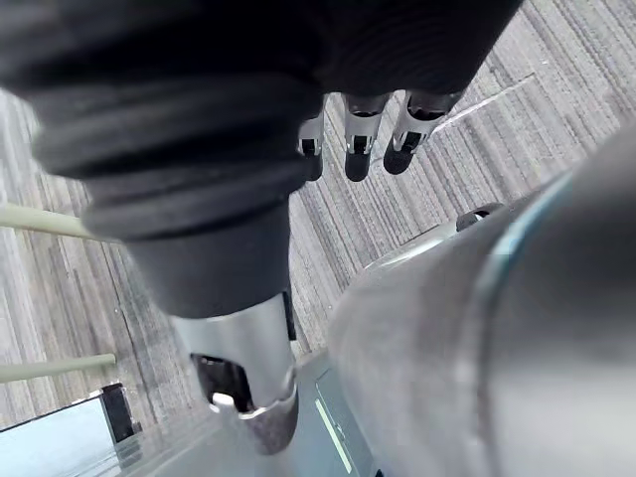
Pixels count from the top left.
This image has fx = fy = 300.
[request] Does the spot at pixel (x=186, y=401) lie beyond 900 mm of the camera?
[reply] no
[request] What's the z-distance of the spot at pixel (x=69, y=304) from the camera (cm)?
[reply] 77.0 cm
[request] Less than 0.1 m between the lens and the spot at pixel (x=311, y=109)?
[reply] yes
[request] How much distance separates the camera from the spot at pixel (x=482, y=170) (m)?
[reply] 0.509 m
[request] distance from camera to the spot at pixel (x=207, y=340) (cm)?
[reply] 6.3 cm
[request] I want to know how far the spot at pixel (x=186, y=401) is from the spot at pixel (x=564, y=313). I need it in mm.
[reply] 729 mm
